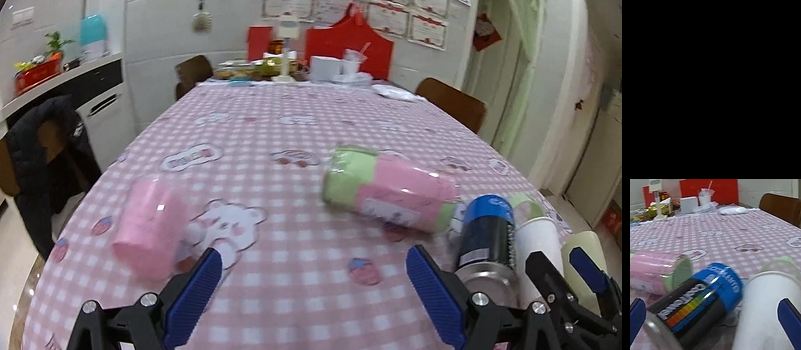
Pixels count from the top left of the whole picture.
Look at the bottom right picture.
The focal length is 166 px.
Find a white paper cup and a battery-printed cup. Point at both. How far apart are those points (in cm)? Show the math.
White paper cup: at (765, 323), depth ≈ 12.1 cm
Battery-printed cup: at (696, 312), depth ≈ 14.3 cm
Offset in the image plane ≈ 5.8 cm
Depth offset = 14.3 - 12.1 = 2.2 cm
Total distance = √(offset in the image plane² + depth offset²) = √(5.8² + 2.2²) = 6.2 cm
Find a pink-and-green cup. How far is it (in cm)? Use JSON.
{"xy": [651, 272], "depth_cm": 22.1}
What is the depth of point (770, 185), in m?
1.31
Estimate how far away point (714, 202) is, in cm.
85.8
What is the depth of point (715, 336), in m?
0.18
